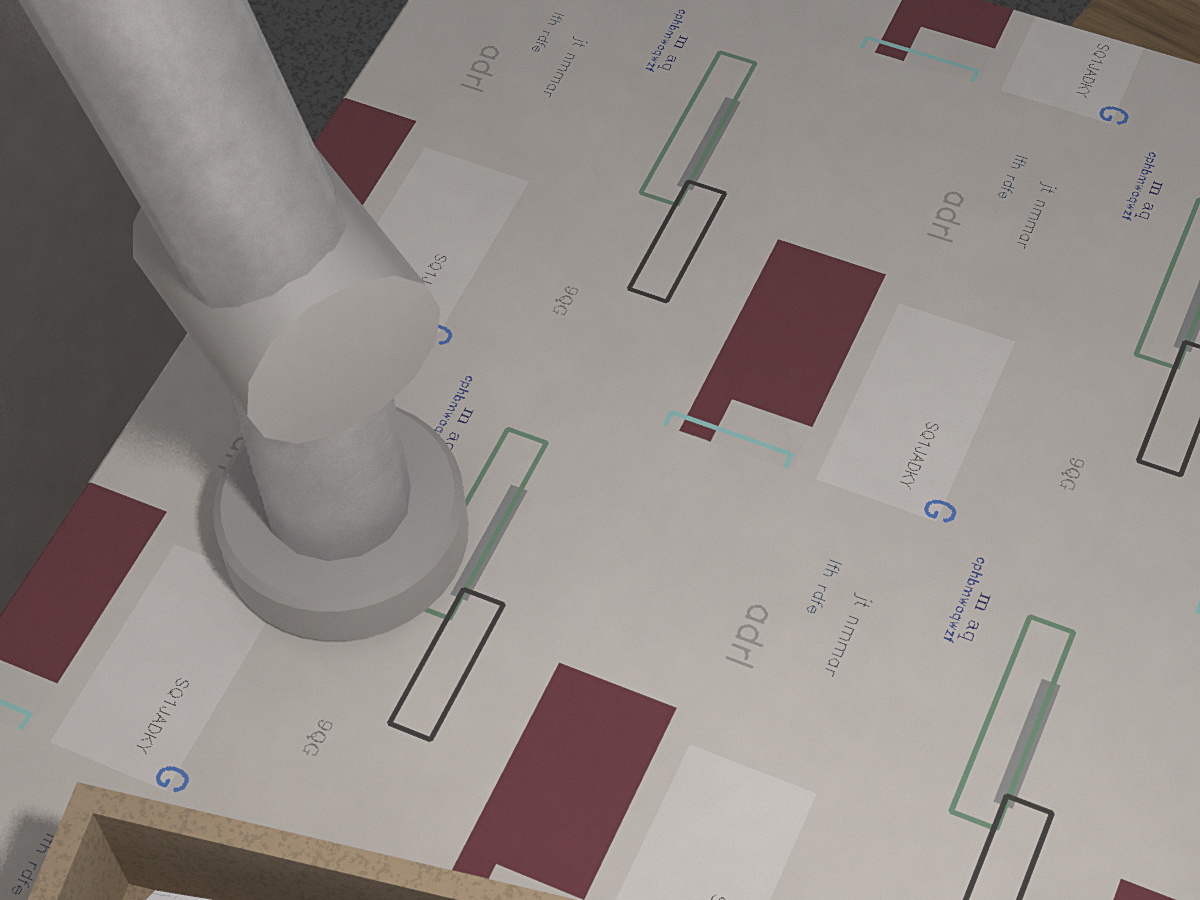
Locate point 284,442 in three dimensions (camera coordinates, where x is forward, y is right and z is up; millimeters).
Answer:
(1003, -131, 3)

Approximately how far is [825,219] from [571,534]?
0.734 ft

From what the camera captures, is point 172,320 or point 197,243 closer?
point 197,243

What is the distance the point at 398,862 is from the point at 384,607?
0.15 metres

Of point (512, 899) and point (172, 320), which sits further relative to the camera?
point (172, 320)

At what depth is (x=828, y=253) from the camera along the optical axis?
120.9 centimetres

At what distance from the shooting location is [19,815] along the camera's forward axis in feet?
3.46

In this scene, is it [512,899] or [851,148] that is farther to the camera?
[851,148]

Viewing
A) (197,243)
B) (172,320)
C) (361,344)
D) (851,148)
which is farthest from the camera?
(172,320)

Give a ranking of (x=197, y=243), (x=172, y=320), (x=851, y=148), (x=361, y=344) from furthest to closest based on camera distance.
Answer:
(x=172, y=320) → (x=851, y=148) → (x=361, y=344) → (x=197, y=243)

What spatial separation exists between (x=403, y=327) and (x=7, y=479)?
748 mm

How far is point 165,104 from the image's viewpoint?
80.5cm

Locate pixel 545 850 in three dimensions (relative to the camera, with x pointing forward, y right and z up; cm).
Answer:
(103.7, -2.3, -17.3)

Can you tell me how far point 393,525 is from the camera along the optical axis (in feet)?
3.55

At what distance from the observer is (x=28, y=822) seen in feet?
3.46

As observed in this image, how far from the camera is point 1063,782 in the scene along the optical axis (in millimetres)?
1046

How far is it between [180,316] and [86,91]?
0.16 metres

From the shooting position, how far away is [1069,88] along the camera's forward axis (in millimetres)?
1263

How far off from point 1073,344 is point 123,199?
2.414 ft

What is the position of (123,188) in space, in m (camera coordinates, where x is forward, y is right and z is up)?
(1.635, -0.324, 0.178)

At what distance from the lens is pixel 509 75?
128.3 centimetres

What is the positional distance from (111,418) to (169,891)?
29.75 inches

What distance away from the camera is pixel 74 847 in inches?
37.99
